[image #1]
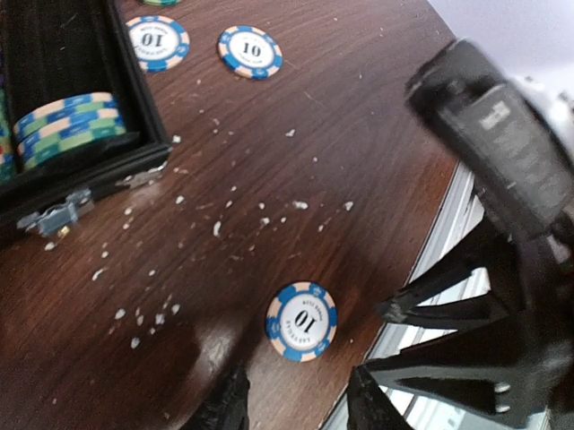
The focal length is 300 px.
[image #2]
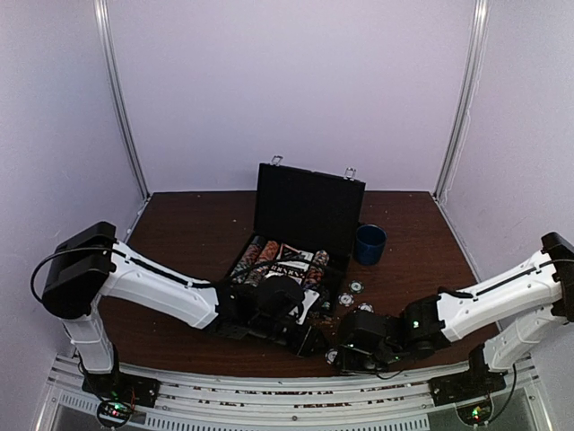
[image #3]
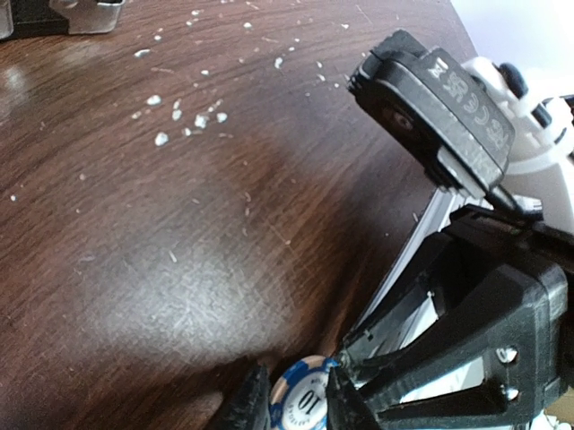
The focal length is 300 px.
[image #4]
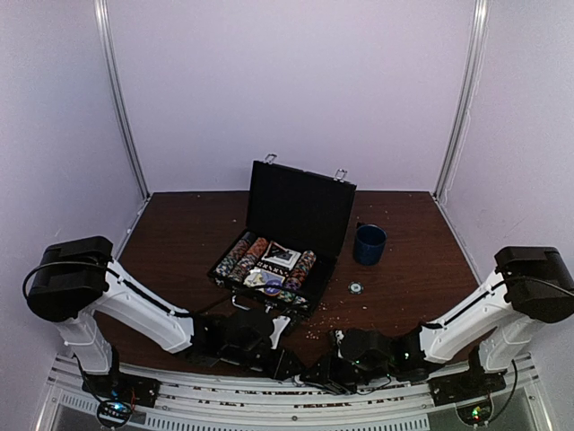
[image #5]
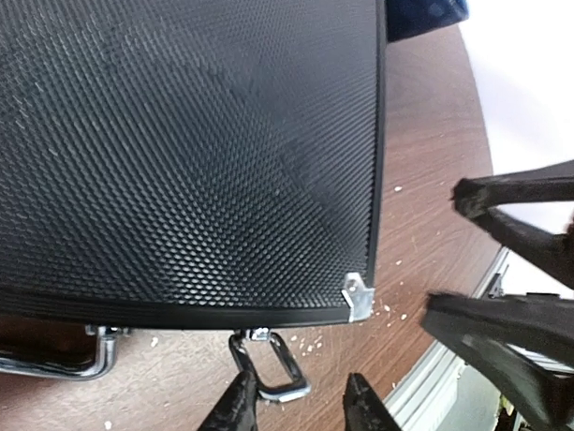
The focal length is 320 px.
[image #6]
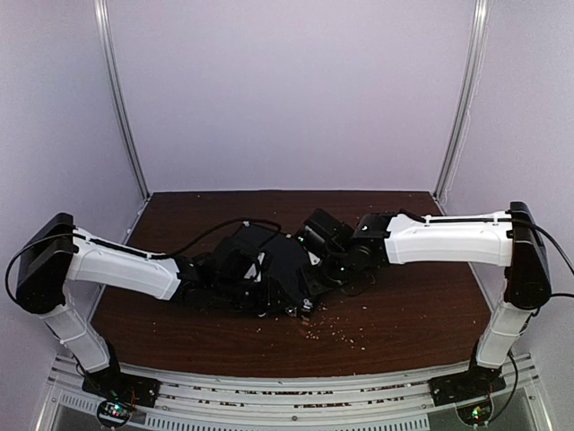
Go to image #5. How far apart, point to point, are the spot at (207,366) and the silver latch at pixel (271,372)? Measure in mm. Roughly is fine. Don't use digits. forty-three millimetres
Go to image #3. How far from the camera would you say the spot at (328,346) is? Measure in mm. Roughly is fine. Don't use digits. one hundred seventeen millimetres
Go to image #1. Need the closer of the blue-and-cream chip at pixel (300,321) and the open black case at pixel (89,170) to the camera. the open black case
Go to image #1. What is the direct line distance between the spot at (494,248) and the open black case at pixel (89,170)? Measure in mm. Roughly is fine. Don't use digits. one hundred fifty-seven millimetres
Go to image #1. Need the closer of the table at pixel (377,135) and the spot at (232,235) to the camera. the spot at (232,235)
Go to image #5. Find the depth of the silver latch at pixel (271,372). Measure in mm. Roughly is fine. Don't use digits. one hundred seventy-two millimetres
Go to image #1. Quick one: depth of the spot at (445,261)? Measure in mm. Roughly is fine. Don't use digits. one hundred twenty-eight millimetres
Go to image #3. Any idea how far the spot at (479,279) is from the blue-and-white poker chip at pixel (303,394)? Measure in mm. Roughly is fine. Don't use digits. eighty-one millimetres
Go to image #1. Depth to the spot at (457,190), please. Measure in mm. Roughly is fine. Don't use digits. two hundred forty-seven millimetres
